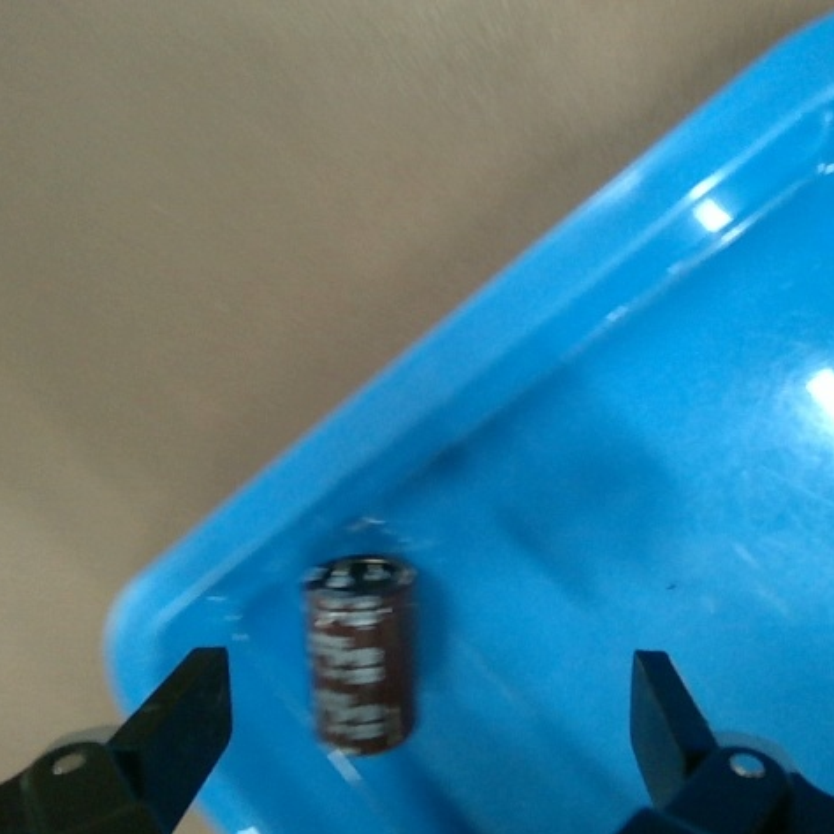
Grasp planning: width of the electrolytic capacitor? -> About 27 mm.
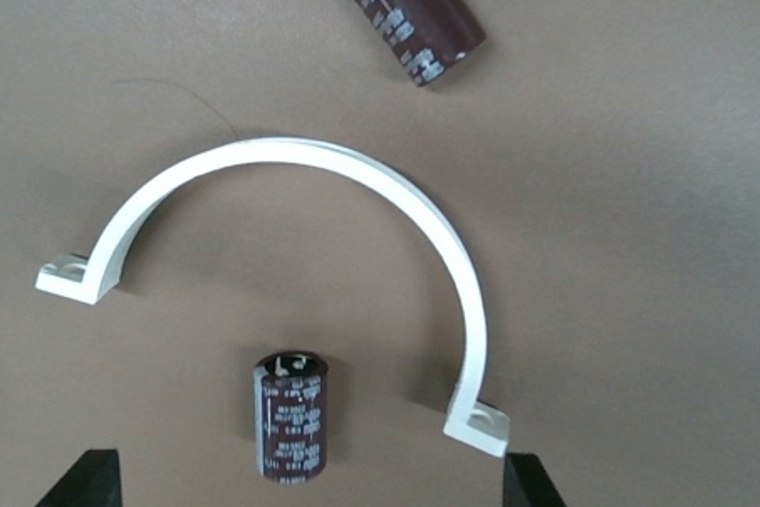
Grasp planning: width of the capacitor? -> About 28 mm.
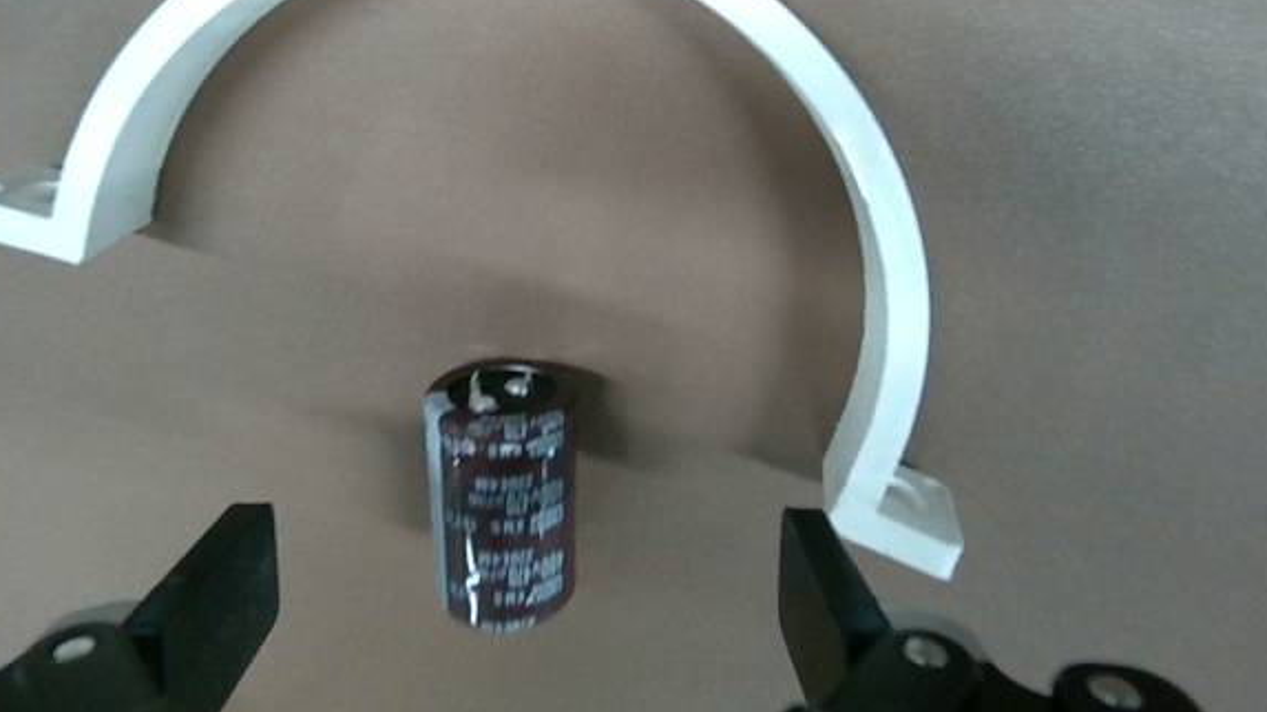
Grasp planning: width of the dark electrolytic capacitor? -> About 28 mm.
